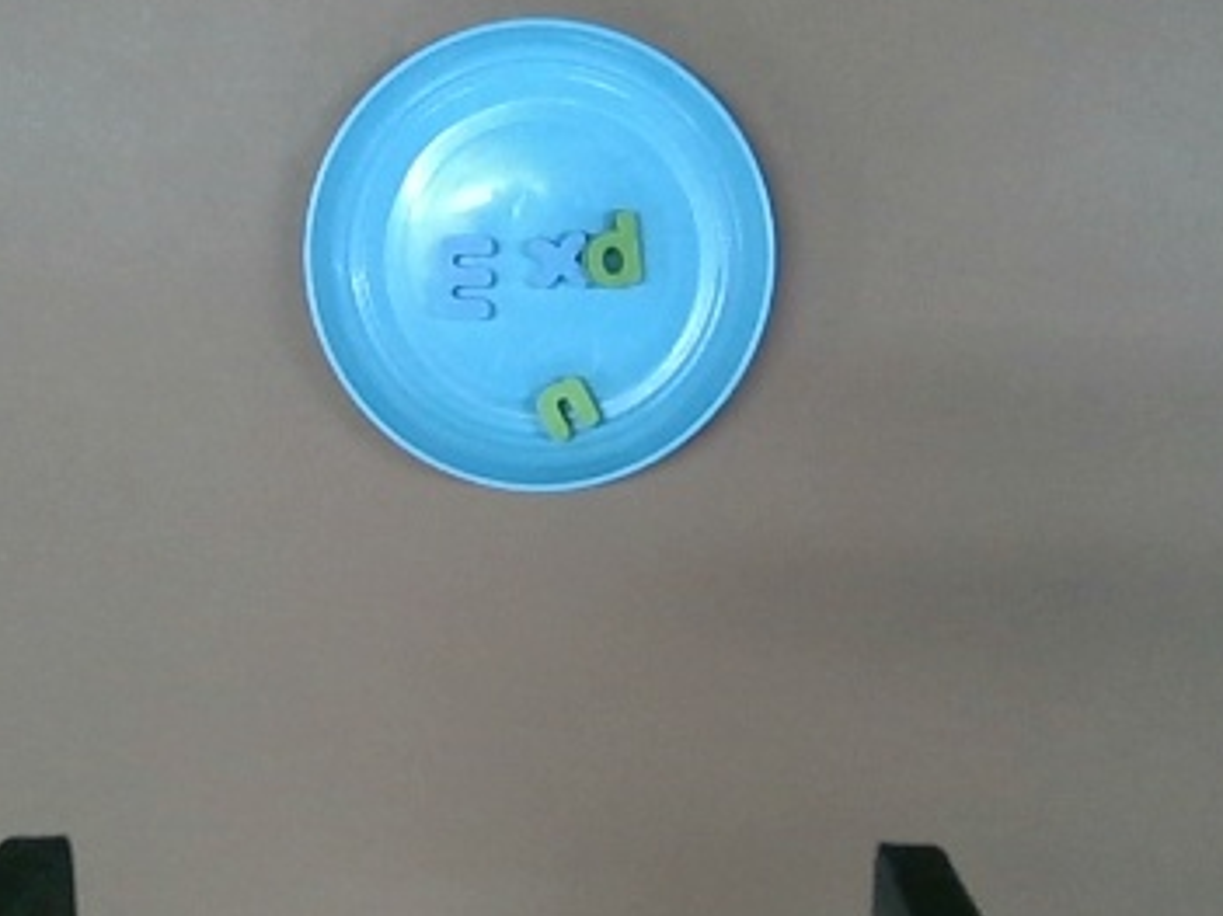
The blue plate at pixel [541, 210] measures 20 centimetres across.
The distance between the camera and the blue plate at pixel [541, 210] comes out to 59 centimetres.
